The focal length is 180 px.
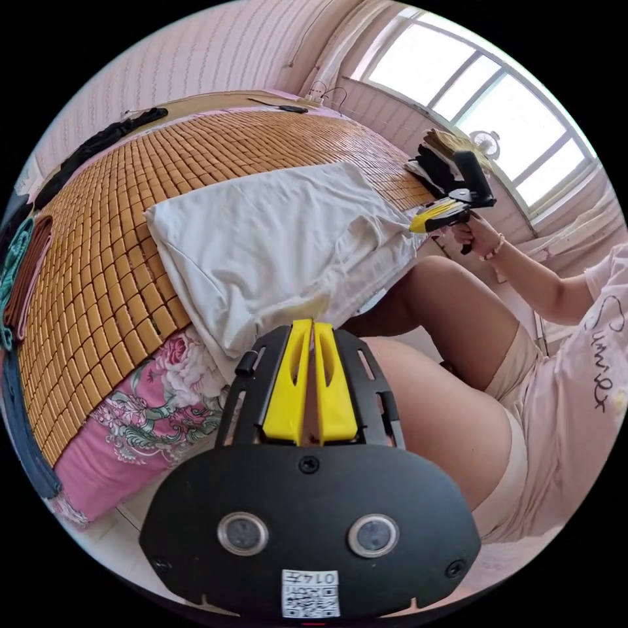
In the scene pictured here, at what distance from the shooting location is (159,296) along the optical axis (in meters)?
0.19

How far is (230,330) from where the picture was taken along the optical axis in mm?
209

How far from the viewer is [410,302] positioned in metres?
0.46

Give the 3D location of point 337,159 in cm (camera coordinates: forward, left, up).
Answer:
(47.6, -7.3, 53.8)

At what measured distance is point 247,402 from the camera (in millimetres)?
68

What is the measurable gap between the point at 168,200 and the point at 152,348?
0.814 ft

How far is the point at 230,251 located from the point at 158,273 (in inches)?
4.44

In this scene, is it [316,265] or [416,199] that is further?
[416,199]

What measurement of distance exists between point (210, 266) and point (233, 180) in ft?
0.69

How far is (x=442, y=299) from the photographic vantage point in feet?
1.24

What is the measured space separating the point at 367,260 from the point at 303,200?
0.18 metres

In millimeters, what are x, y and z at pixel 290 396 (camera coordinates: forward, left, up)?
(73, 11, -32)

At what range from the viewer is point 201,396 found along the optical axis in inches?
7.51

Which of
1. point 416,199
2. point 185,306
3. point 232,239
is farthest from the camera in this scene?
point 416,199

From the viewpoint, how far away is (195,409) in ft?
0.60

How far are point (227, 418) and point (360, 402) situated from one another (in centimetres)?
5.5

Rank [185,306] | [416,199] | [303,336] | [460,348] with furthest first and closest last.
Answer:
[416,199] > [460,348] > [185,306] > [303,336]

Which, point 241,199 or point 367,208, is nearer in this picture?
point 241,199

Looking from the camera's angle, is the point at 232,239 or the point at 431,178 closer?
the point at 232,239

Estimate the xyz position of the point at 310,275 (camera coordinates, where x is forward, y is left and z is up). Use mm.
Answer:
(280, 8, 69)

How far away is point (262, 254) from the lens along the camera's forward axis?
0.843ft

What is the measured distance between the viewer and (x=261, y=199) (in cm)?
29.0

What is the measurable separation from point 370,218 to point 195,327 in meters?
0.40
